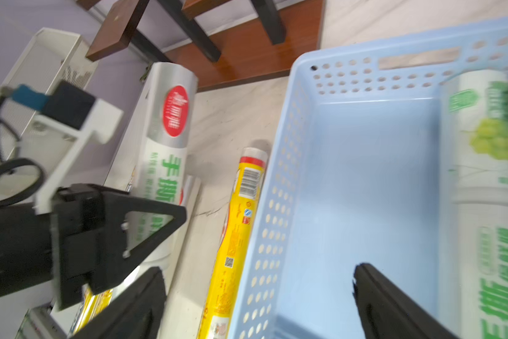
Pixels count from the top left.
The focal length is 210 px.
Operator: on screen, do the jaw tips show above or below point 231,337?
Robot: above
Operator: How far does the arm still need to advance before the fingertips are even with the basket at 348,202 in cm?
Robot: 14.2cm
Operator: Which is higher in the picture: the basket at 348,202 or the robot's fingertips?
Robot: the basket at 348,202
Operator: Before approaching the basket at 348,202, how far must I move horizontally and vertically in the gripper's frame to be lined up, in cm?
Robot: 10.9cm to the right / 7.0cm down
